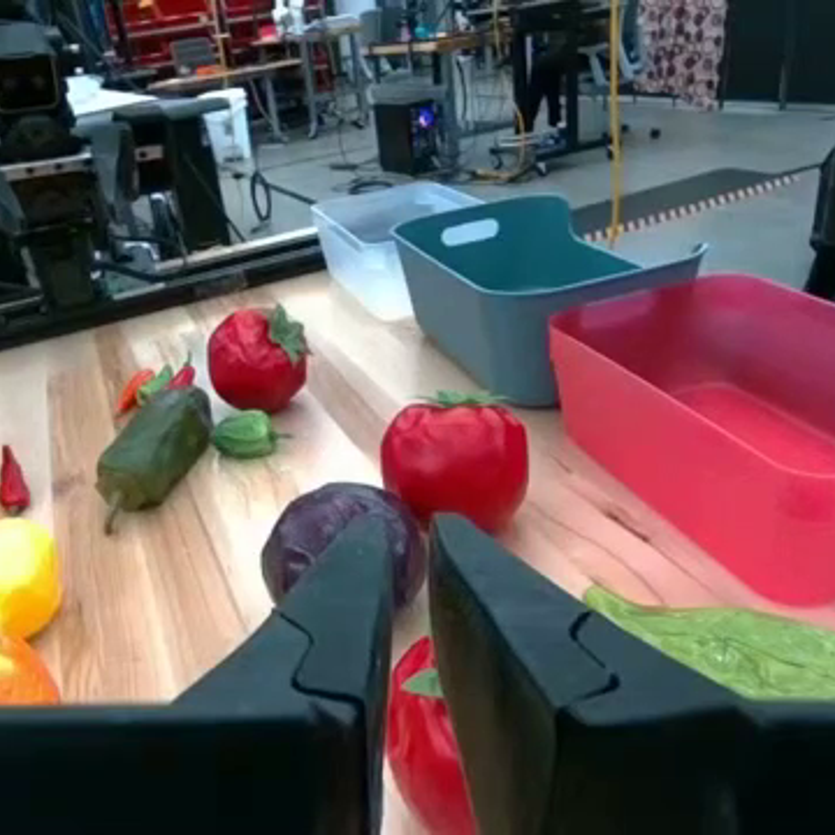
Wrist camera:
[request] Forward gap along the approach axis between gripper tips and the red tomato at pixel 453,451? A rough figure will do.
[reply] Moving straight along its axis, the tool tip reaches the level of the red tomato at pixel 453,451 after 20 cm.
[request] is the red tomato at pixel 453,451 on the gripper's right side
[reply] Yes.
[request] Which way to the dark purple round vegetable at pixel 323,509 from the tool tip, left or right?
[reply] The lateral correction needed for the dark purple round vegetable at pixel 323,509 is to the left.
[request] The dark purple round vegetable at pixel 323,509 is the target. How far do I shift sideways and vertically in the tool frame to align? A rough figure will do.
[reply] The in-plane displacement from the gripper axis to the dark purple round vegetable at pixel 323,509 amounts to 2 cm to the left and 8 cm down.
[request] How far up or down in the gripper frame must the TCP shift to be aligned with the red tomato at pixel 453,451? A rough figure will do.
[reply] For the arm to point straight at the red tomato at pixel 453,451, its up/down shift in the gripper's own frame is 7 cm down.
